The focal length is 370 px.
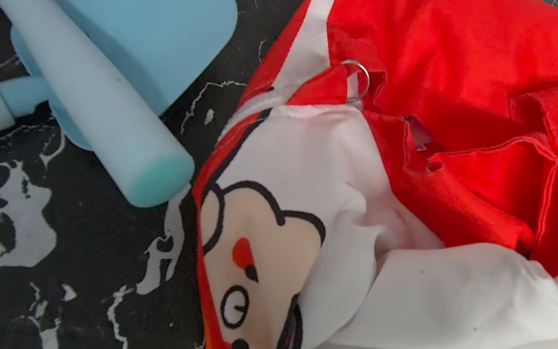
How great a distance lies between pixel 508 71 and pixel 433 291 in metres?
0.139

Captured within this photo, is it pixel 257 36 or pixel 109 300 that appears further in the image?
pixel 257 36

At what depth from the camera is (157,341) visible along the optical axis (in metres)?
0.163

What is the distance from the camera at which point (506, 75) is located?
0.191 m

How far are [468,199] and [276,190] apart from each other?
0.082m

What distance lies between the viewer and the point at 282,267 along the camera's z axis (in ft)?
0.431

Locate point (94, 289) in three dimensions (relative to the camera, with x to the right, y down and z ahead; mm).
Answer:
(-72, 45, 164)

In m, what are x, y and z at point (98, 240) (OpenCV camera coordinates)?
(-0.073, 0.027, 0.169)

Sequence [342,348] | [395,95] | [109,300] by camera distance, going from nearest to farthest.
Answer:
[342,348], [109,300], [395,95]

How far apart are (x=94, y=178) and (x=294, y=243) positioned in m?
0.095

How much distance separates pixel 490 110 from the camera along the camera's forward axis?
0.192m

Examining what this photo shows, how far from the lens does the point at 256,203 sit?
0.468 feet

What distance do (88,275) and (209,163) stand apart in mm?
64

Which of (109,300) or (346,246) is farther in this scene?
(109,300)

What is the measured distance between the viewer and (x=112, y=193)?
176mm

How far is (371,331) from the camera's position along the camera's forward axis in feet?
0.429

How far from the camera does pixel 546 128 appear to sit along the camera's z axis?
0.163m

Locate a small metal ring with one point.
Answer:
[357, 79]
